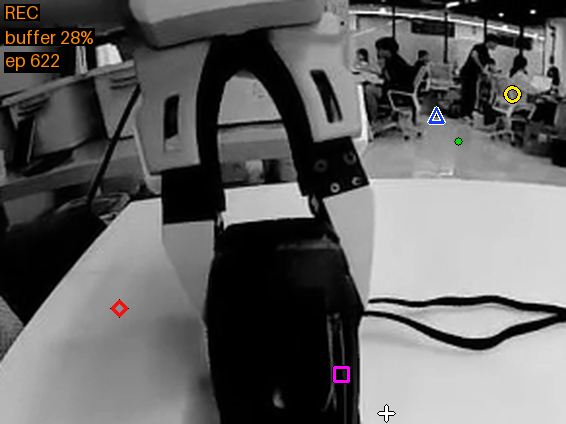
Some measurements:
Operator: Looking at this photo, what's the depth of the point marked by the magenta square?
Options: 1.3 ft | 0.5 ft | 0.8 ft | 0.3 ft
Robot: 0.3 ft
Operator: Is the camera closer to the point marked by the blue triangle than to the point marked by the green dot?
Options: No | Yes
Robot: No
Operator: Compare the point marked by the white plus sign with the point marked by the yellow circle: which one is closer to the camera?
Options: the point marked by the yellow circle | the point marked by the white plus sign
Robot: the point marked by the white plus sign
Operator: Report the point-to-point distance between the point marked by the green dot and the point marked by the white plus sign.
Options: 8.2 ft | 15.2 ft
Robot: 15.2 ft
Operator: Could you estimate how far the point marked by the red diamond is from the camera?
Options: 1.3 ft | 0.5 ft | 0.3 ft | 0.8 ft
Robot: 0.8 ft
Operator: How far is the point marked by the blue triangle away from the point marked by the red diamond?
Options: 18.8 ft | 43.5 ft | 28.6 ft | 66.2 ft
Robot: 18.8 ft
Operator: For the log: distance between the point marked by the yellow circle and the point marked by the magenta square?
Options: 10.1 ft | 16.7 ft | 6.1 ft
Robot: 16.7 ft
